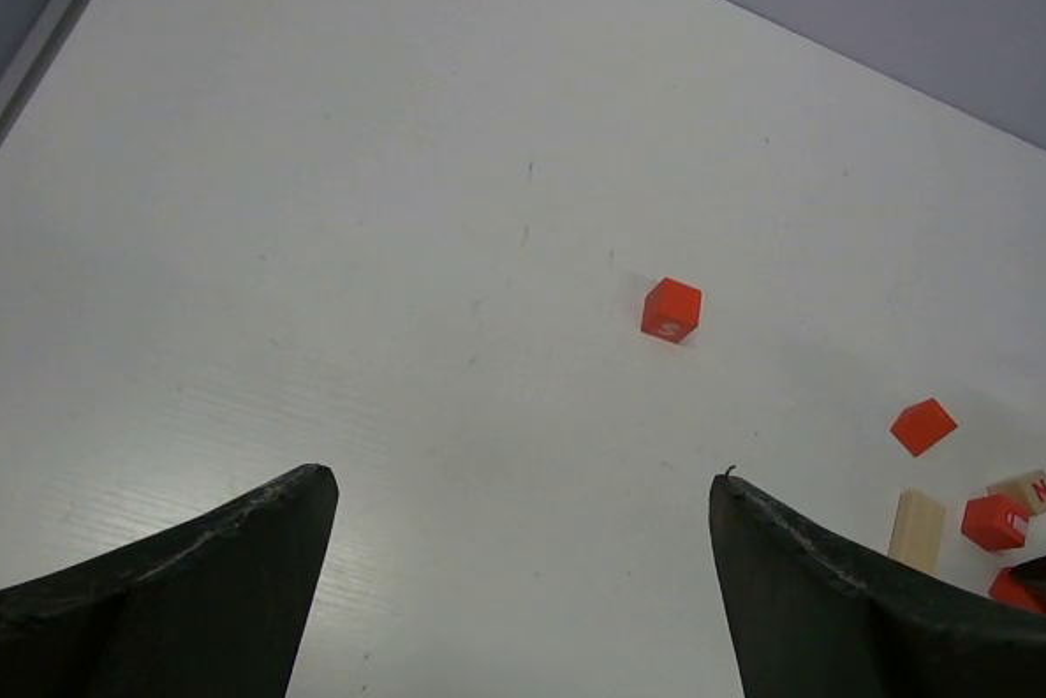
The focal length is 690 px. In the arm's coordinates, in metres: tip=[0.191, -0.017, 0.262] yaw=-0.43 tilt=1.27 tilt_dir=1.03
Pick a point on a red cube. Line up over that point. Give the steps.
Red cube: pixel (673, 305)
Going straight down, the gripper lands at: (380, 597)
Offset right in the image ≈ 0.169 m
Offset up in the image ≈ 0.190 m
Image right, in the arm's axes = (cos(yaw), sin(yaw)) = (cos(-0.43), sin(-0.43)) = (0.909, -0.417)
Image up, in the arm's axes = (-sin(yaw), cos(yaw)) = (0.417, 0.909)
Move = offset right * image right + offset up * image up = 0.169 * (0.909, -0.417) + 0.190 * (0.417, 0.909) = (0.233, 0.102) m
Target = tip + move = (0.191, -0.017) + (0.233, 0.102) = (0.424, 0.085) m
Length of the move = sqrt(0.233^2 + 0.102^2) = 0.254 m
Lined up already (within 0.02 m)? 0.254 >= 0.02, so no
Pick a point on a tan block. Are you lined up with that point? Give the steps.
Tan block: pixel (920, 520)
Going straight down, the gripper lands at: (380, 597)
Offset right in the image ≈ 0.372 m
Offset up in the image ≈ 0.065 m
Image right, in the arm's axes = (cos(yaw), sin(yaw)) = (cos(-0.43), sin(-0.43)) = (0.909, -0.417)
Image up, in the arm's axes = (-sin(yaw), cos(yaw)) = (0.417, 0.909)
Move = offset right * image right + offset up * image up = 0.372 * (0.909, -0.417) + 0.065 * (0.417, 0.909) = (0.365, -0.096) m
Target = tip + move = (0.191, -0.017) + (0.365, -0.096) = (0.556, -0.113) m
Length of the move = sqrt(0.365^2 + (-0.096)^2) = 0.377 m
Lined up (within 0.02 m)? 0.377 >= 0.02, so no
